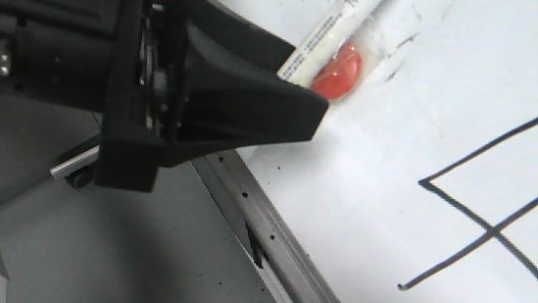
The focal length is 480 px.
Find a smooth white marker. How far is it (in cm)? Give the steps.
Pixel: (347, 14)
Endpoints: (317, 25), (341, 45)
Size in the image = √((341 − 317)² + (45 − 25)²) = 31 px
Physical size ≈ 1.6 cm
Distance = focal length × physical size / size in the image = 480 × 1.6 / 31 = 24.8 cm
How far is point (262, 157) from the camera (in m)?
0.28
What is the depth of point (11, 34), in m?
0.17
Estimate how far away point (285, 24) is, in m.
0.27
